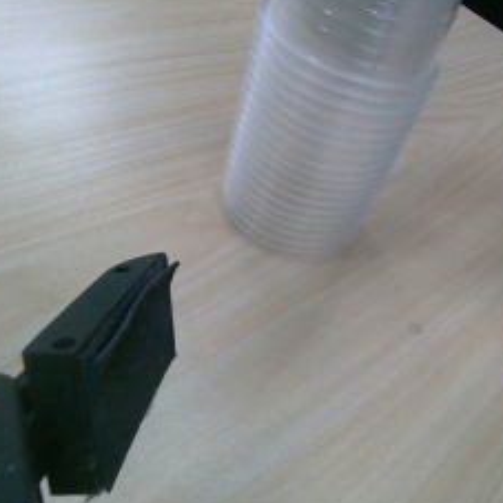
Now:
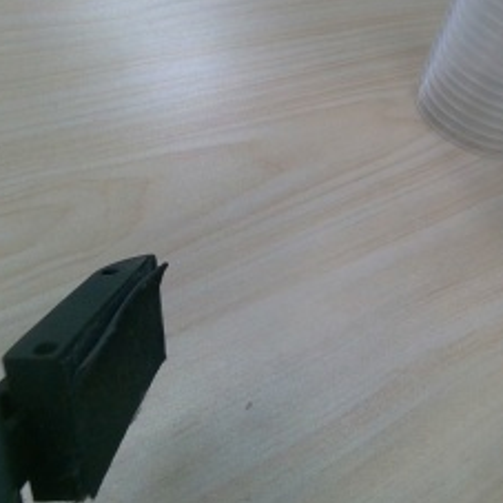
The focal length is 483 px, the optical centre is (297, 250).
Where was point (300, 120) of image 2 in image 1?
[86, 236]
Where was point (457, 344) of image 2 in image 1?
[245, 492]
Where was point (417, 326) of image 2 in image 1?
[201, 479]
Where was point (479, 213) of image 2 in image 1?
[279, 327]
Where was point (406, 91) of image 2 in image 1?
[211, 191]
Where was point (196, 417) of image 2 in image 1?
out of view
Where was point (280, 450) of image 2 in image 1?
out of view
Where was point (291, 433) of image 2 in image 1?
out of view
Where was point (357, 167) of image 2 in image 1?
hidden
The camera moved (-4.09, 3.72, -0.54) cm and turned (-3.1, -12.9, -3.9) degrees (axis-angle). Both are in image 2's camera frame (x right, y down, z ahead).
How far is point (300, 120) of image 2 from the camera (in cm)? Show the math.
In image 1: (86, 236)
Lens distortion: small
Corrected for the turn = (86, 236) rotated by (3.1, 12.9, 3.9) degrees = (207, 202)
Disparity in x = 207 - 300 = -93 px
Pixels from centre = 207 - 297 = -90 px
Depth = (focal length · move right - pixels from centre · move ahead) / disparity = (483 · (-4.09) - (-90) · (-0.54)) / (-93) = (-1975.47 - 48.6) / (-93) = -2024.07 / (-93) = 21.8 cm
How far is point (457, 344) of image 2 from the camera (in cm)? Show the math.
In image 1: (245, 492)
Lens distortion: small
Corrected for the turn = (245, 492) rotated by (3.1, 12.9, 3.9) degrees = (339, 459)
Disparity in x = 339 - 457 = -118 px
Pixels from centre = 339 - 297 = 42 px
Depth = (focal length · move right - pixels from centre · move ahead) / disparity = (483 · (-4.09) - 42 · (-0.54)) / (-118) = (-1975.47 - (-22.68)) / (-118) = -1952.79 / (-118) = 16.5 cm
